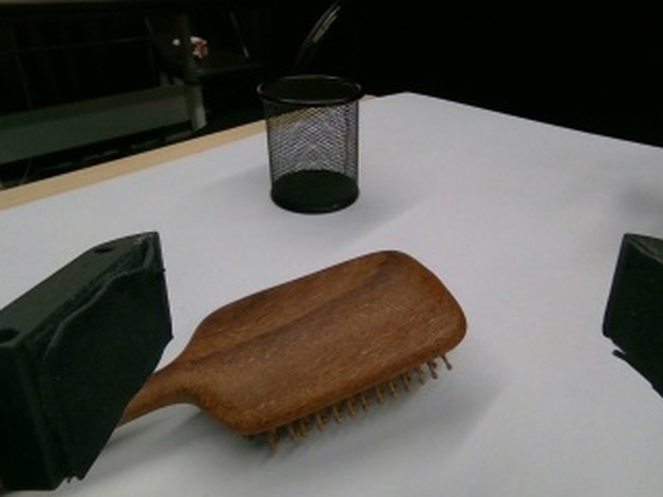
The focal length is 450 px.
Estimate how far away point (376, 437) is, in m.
0.213
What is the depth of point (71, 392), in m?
0.065
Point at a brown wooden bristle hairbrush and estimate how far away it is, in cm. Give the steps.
Position in the image: (334, 338)
Opposite edges: (178, 403), (452, 297)
Size in the image = sqrt((452 - 178)^2 + (403 - 297)^2) = 294 px
True size: about 13.7 cm
Distance from the camera = focal length * true size / size in the image = 450 * 13.7 / 294 = 21.0 cm
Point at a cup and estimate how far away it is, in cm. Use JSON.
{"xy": [301, 141], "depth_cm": 36.6}
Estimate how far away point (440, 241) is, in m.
0.362
